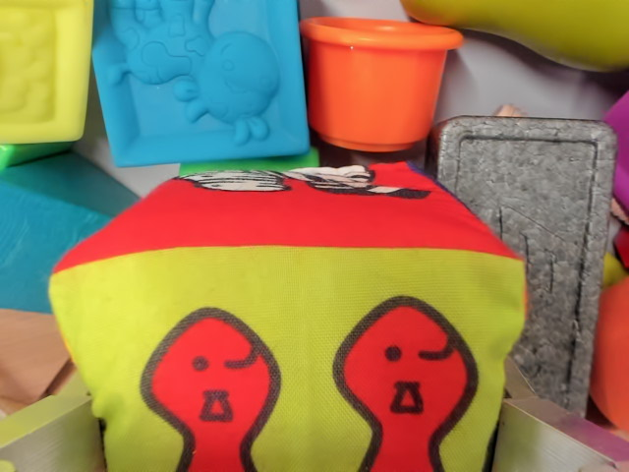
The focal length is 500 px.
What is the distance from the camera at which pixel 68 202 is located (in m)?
0.159

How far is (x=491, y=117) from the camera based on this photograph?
0.482 feet

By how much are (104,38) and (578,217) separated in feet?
0.463

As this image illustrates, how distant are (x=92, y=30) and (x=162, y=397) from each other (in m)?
0.101

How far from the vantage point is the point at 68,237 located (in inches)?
6.46

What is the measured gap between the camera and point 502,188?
14.9cm

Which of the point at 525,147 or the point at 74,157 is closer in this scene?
the point at 525,147

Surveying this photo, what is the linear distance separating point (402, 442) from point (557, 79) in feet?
0.508

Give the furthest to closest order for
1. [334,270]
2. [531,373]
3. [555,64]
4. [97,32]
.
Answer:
[555,64] > [531,373] > [97,32] > [334,270]

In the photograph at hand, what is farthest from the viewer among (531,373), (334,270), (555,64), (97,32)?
(555,64)

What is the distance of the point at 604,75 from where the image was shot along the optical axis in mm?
183

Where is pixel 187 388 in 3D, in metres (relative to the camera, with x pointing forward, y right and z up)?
(0.077, -0.021, -0.023)

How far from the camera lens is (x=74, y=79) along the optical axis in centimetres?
13.9

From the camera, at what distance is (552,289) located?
0.492 feet

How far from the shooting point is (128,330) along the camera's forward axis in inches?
2.98

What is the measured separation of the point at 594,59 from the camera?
14.6 cm

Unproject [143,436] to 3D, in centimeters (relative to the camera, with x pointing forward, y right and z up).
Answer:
(8.0, -2.8, -3.2)

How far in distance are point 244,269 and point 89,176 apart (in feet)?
0.433

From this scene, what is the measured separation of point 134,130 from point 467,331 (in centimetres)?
10.5

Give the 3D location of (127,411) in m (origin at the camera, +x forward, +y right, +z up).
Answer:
(0.079, -0.031, -0.027)

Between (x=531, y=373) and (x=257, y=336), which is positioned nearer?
(x=257, y=336)

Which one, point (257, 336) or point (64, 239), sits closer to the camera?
point (257, 336)

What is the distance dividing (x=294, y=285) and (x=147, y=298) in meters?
0.022
